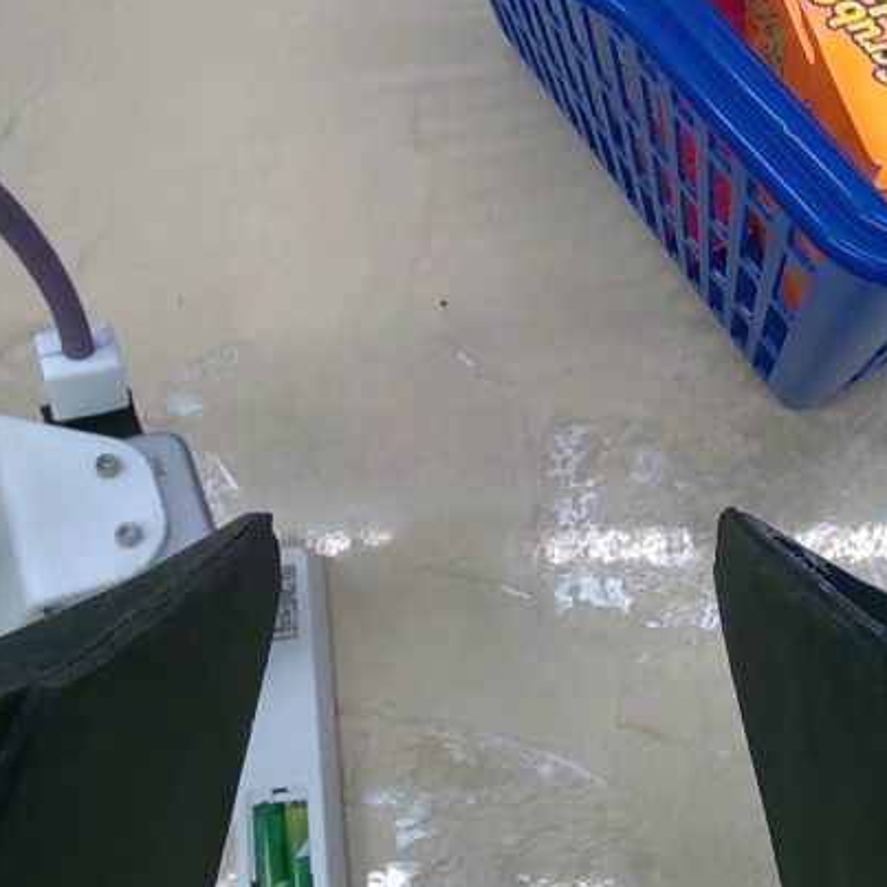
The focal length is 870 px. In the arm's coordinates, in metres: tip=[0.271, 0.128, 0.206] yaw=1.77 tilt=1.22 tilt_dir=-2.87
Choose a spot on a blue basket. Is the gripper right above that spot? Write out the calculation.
Blue basket: at (800, 289)
Spot straight below the gripper: (601, 638)
Offset right in the image ≈ 0.066 m
Offset up in the image ≈ 0.074 m
Image right, in the arm's axes = (cos(yaw), sin(yaw)) = (cos(1.77), sin(1.77)) = (-0.198, 0.980)
Image up, in the arm's axes = (-sin(yaw), cos(yaw)) = (-0.980, -0.198)
Move = offset right × image right + offset up × image up = 0.066 × (-0.198, 0.980) + 0.074 × (-0.980, -0.198) = (-0.086, 0.050) m
New position = tip + move = (0.271, 0.128) + (-0.086, 0.050) = (0.185, 0.178) m
Length of the move = √((-0.086)² + 0.050²) = 0.099 m
Lined up (within 0.02 m)? 0.099 ≥ 0.02, so no
